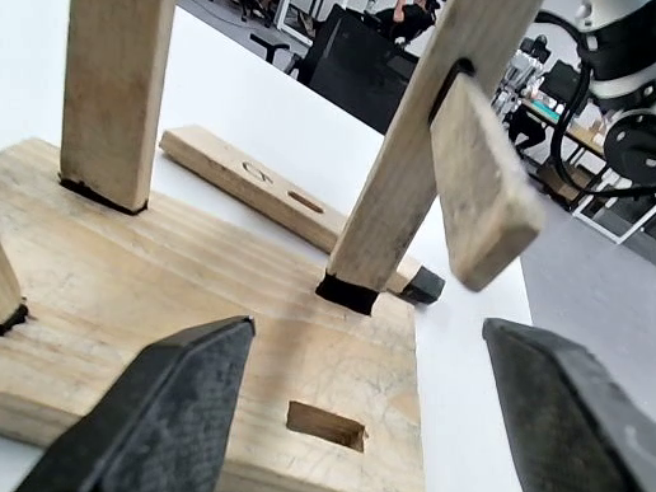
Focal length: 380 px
[request] what's the real distance the spot at <130, 18> to the spot at <345, 307>
[reply] 17.0 cm
[request] So which is further, the spot at <18, 373> or the spot at <455, 321>?
[reply] the spot at <455, 321>
[request] Depth to the spot at <345, 307>, please.
[reply] 23.3 cm
[request] the depth at the spot at <130, 18>?
[reply] 18.4 cm
[request] Could you estimate how far the spot at <176, 139> is from the camera?
[reply] 30.7 cm
[request] Give me the depth of the spot at <130, 293>.
[reply] 17.6 cm
[request] Estimate the camera's range to the spot at <218, 369>.
[reply] 7.8 cm
[request] Could you work out the distance between the spot at <455, 321> and the spot at <218, 369>?
[reply] 26.8 cm
